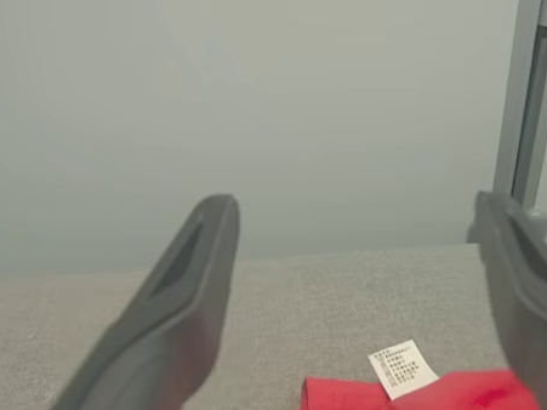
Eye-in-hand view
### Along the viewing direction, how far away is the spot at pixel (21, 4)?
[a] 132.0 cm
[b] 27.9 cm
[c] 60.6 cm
[c] 60.6 cm

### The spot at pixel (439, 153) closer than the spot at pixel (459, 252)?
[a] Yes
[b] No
[b] No

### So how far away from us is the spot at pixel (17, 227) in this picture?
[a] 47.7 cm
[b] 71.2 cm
[b] 71.2 cm

